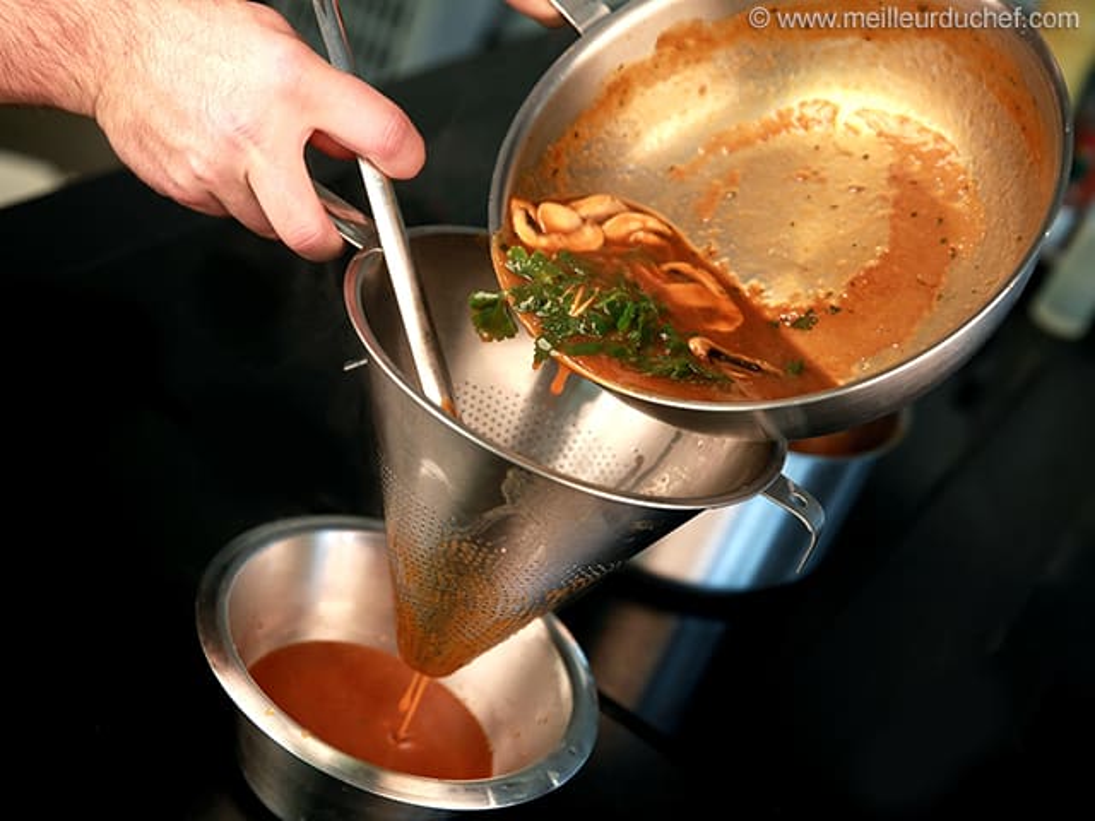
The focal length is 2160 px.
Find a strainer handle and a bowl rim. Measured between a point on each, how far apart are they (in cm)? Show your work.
Strainer handle: at (799, 512), depth ~ 91.6 cm
Bowl rim: at (353, 765), depth ~ 90.0 cm
Offset across the image ~ 21.5 cm
Depth offset = 91.6 - 90.0 = 1.6 cm
Straight-line distance = sqrt(offset across the image**2 + depth offset**2) = sqrt(21.5**2 + 1.6**2) = 21.6 cm
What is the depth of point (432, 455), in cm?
90.4
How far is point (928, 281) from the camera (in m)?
0.91
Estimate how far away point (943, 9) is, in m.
0.92
